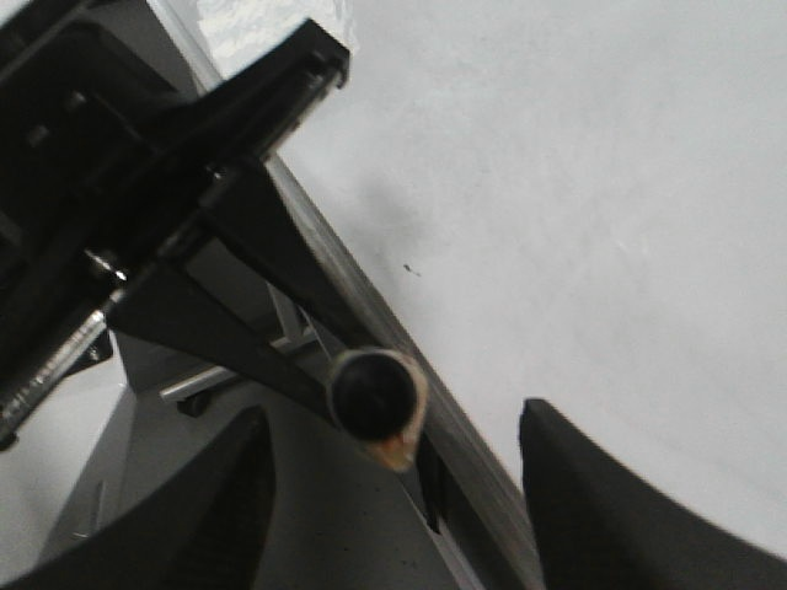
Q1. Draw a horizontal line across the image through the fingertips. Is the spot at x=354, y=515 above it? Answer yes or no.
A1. no

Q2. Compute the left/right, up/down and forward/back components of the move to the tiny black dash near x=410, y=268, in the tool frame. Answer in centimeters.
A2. right: 0.8 cm, down: 2.8 cm and forward: 18.5 cm

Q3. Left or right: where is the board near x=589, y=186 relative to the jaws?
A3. right

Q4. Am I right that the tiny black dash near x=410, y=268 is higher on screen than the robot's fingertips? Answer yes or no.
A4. yes

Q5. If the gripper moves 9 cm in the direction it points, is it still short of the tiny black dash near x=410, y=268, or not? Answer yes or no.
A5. yes

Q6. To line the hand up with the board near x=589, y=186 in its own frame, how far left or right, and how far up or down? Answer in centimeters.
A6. right: 8.0 cm and up: 2.1 cm

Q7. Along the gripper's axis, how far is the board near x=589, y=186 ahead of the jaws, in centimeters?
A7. 14.7 cm

